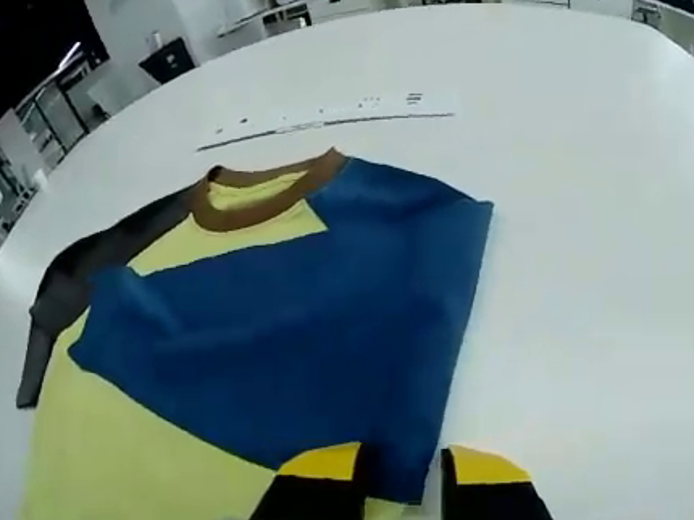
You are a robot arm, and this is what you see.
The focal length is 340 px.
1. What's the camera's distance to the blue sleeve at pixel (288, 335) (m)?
0.157 m
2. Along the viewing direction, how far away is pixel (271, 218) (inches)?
8.8 in
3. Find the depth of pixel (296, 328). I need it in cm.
15.8 cm
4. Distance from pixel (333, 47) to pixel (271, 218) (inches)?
17.2 in
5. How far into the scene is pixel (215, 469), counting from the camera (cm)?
12.9 cm
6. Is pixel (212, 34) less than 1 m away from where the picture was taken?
No
